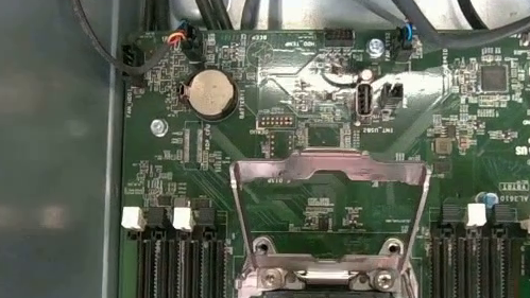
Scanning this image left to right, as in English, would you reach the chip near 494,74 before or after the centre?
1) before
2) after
2
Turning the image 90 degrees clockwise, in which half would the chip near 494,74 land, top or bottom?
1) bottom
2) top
1
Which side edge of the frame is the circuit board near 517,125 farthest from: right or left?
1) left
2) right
1
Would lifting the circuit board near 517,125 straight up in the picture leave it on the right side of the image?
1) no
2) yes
2
